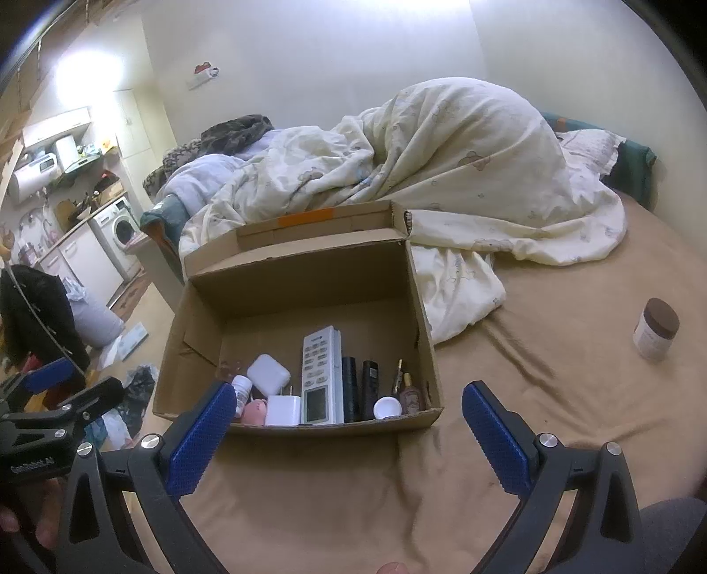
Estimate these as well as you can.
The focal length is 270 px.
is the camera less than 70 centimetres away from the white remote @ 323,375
yep
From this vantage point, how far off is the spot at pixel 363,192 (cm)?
49 centimetres or so.
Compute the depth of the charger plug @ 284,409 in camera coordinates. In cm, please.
Somewhere near 27 centimetres.
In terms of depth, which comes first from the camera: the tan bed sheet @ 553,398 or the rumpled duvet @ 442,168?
The tan bed sheet is the nearer one.
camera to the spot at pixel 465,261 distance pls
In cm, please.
Close to 38 centimetres.
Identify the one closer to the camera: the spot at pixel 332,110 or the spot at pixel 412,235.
The spot at pixel 412,235 is closer.
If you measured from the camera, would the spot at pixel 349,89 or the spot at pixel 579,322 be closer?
The spot at pixel 579,322, it seems.
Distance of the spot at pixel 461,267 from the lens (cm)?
The camera is 37 centimetres from the spot at pixel 461,267.
